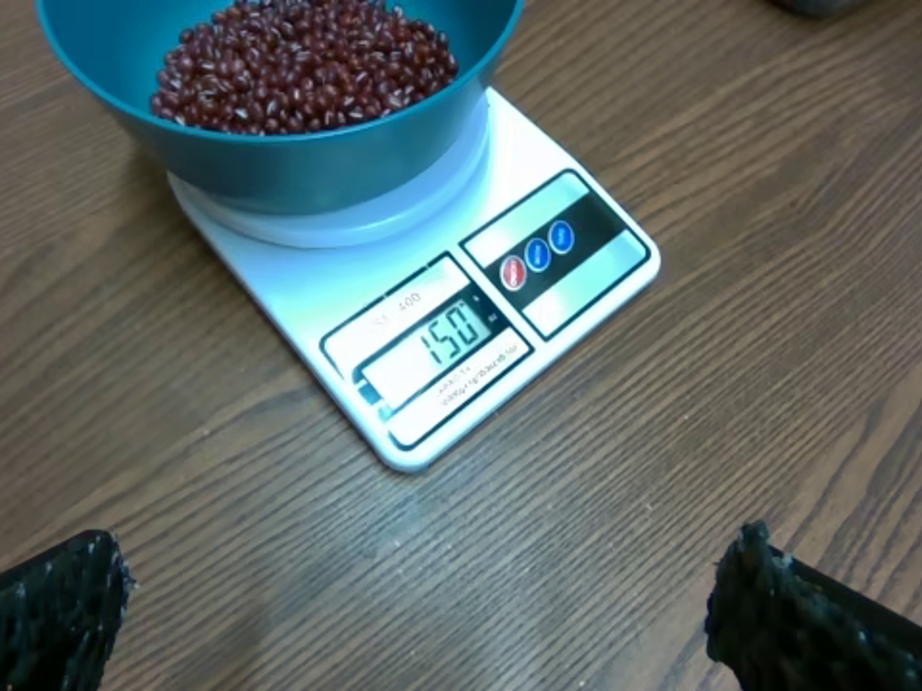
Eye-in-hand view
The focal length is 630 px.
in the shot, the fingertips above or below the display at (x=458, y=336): below
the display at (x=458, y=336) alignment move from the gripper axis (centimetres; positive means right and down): (1.1, 3.3)
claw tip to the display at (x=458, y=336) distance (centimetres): 15.9
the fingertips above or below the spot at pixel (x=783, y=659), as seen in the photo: above
